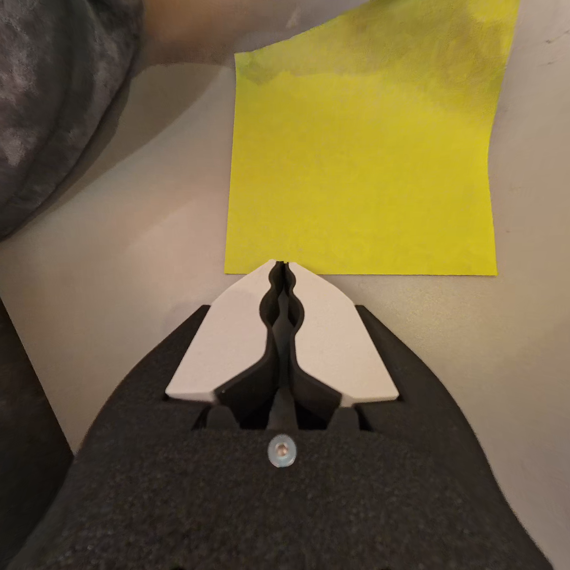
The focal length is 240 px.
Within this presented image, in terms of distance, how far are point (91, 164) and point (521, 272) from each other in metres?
0.29

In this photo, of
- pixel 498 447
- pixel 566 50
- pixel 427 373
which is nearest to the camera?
pixel 427 373

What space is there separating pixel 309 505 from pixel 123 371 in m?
0.15

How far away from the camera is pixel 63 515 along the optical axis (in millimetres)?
43

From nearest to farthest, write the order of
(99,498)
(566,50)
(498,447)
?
(99,498)
(498,447)
(566,50)

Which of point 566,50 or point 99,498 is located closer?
point 99,498

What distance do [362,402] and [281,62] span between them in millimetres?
213

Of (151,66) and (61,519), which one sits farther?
(151,66)

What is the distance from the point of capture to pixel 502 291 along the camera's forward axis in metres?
0.13

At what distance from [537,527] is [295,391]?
0.473ft

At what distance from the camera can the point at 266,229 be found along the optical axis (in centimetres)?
15.2

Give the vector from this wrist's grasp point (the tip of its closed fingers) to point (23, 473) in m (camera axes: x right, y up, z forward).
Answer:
(-0.158, -0.125, 0.002)

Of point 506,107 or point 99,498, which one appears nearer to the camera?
point 99,498

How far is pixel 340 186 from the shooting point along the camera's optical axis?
5.84 inches

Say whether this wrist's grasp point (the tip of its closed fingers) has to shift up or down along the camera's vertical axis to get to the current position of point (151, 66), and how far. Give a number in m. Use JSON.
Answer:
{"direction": "up", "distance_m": 0.155}

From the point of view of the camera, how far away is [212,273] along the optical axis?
0.15 m

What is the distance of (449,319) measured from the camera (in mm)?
129

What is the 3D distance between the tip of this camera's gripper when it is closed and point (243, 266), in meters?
0.03

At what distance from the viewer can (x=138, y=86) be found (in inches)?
7.10

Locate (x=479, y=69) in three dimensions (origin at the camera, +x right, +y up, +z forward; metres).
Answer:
(0.118, 0.131, 0.145)

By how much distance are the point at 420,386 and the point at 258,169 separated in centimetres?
14.9

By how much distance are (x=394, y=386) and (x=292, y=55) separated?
0.21 m

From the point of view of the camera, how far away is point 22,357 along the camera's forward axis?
0.17 metres

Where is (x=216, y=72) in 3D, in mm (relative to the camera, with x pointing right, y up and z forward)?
(-50, 153, 172)

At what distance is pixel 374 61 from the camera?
156 millimetres

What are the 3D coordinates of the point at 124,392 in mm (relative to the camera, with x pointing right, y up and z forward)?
(-42, -28, 63)

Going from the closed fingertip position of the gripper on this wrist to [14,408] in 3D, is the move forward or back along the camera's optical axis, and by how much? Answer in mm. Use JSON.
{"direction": "forward", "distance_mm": 19}
